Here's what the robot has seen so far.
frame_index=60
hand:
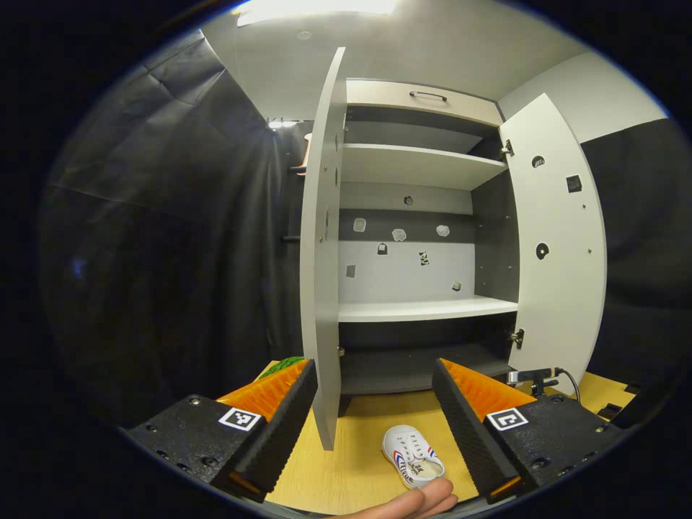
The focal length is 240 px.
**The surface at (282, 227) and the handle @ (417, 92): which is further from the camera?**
surface at (282, 227)

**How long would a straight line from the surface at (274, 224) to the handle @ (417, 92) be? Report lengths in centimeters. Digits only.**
84.1

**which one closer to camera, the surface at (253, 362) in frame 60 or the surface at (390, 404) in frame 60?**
surface at (390, 404) in frame 60

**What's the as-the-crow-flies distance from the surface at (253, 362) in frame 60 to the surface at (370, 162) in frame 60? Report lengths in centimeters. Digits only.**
96.6

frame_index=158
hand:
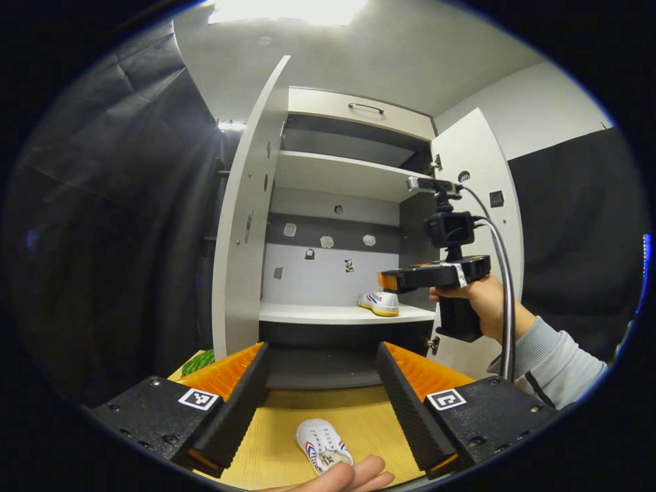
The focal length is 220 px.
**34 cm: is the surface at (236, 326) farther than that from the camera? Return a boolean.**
false

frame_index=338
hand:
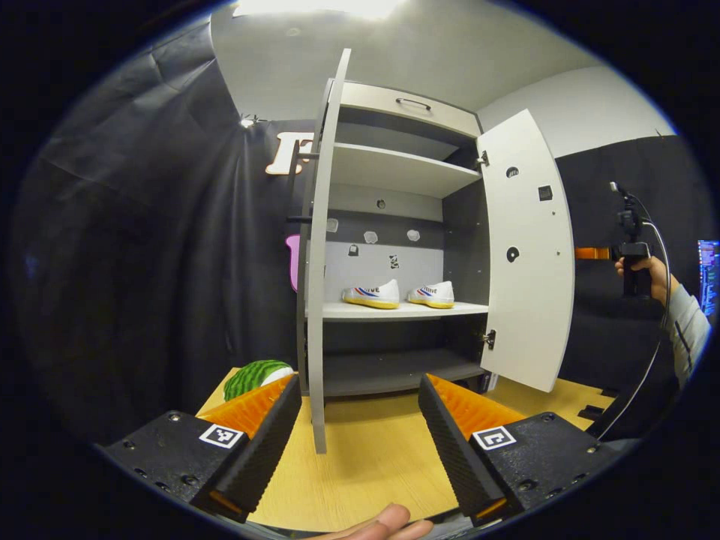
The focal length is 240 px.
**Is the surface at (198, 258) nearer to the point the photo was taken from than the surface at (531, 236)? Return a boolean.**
false

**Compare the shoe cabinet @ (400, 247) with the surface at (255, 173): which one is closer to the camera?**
shoe cabinet @ (400, 247)

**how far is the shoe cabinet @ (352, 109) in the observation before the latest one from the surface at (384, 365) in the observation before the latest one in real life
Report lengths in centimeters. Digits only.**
68.4

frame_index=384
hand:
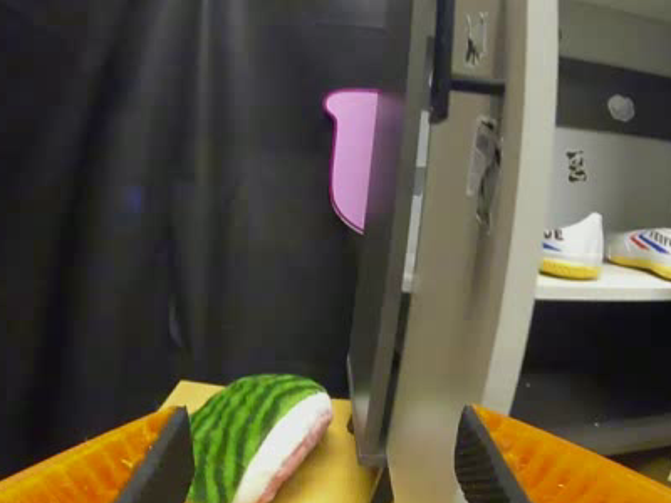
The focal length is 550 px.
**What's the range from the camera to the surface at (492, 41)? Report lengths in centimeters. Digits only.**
24.8

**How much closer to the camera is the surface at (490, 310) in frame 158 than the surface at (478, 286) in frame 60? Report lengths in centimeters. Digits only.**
51.9

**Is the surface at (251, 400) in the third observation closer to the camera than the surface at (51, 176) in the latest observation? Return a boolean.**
true

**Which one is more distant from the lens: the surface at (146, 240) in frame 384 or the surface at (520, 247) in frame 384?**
surface at (146, 240) in frame 384

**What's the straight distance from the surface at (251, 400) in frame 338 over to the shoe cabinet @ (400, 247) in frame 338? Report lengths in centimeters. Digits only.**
74.6

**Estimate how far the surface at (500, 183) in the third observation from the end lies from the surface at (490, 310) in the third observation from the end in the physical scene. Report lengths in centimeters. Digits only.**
33.5

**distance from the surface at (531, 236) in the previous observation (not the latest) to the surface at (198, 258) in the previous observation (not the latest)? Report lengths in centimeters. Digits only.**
102.8

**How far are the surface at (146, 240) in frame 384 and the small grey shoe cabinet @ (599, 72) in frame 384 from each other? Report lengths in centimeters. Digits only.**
80.6

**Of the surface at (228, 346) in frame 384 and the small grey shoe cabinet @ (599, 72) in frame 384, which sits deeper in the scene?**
surface at (228, 346) in frame 384

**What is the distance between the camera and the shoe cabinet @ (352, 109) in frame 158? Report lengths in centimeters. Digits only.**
52.7

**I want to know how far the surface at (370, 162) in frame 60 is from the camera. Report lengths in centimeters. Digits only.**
56.7

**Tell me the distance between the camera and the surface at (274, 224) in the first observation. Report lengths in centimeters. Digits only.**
102.4

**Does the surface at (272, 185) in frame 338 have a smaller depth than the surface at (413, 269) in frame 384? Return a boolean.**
false

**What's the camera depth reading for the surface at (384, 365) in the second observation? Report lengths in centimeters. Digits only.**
12.3

